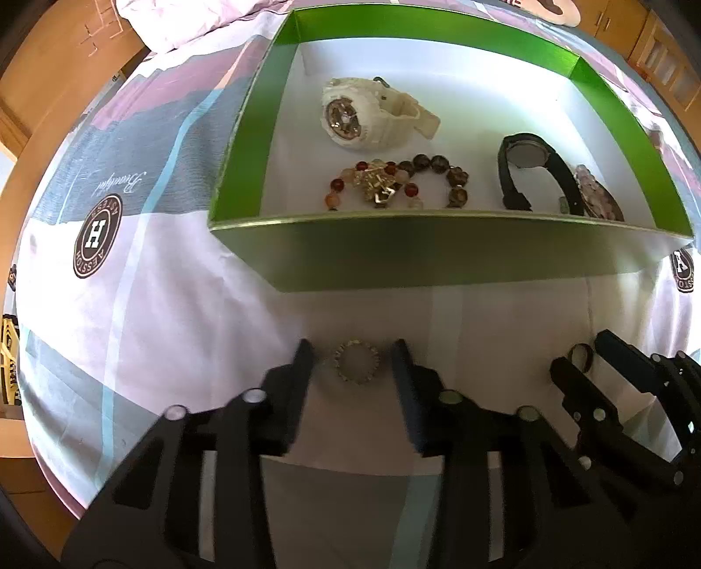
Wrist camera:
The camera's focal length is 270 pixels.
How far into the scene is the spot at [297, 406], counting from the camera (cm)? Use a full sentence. As far as I can tell, the spot at [297, 406] is 8.0 centimeters from the camera.
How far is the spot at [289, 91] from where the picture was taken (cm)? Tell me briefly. The spot at [289, 91] is at a depth of 14.5 centimeters.
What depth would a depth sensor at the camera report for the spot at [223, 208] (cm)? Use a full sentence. The camera sees the spot at [223, 208] at a depth of 7.4 centimeters.
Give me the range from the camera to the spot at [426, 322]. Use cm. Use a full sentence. The range from the camera to the spot at [426, 322] is 12.7 centimeters.
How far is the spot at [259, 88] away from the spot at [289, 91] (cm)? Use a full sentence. The distance separating the spot at [259, 88] and the spot at [289, 91] is roughly 6.5 centimeters.
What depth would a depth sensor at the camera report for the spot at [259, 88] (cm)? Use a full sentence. From the viewpoint of this photo, the spot at [259, 88] is 9.4 centimeters away.
